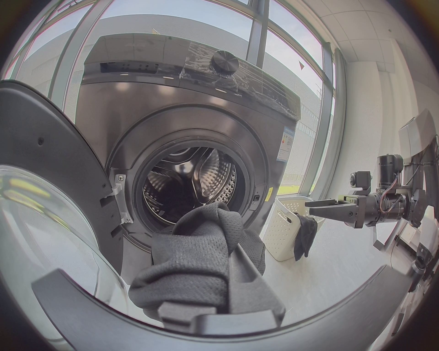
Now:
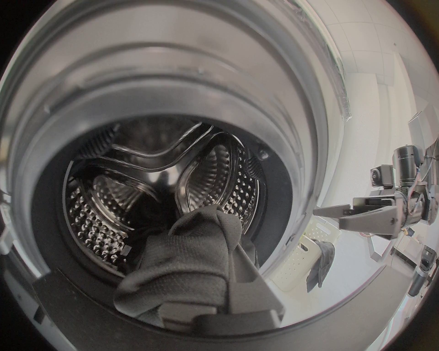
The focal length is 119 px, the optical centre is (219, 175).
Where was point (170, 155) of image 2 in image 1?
[187, 154]
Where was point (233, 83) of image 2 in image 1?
[206, 136]
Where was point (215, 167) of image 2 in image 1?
[218, 159]
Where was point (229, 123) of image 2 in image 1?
[207, 146]
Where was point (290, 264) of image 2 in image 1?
[280, 235]
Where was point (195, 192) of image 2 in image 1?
[205, 178]
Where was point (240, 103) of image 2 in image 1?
[209, 141]
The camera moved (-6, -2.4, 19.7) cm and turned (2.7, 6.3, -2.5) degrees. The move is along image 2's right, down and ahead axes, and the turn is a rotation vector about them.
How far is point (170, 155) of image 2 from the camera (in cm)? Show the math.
In image 1: (187, 154)
Lens distortion: small
Corrected for the turn = (187, 154) rotated by (-2.7, -6.3, 2.5) degrees = (174, 157)
Parallax in x = 174 - 170 = 4 px, too small to triangulate
Depth ≈ 31.1 cm
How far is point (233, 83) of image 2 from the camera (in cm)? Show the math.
In image 1: (206, 136)
Lens distortion: too large to triangulate
Depth ≈ 5.7 cm
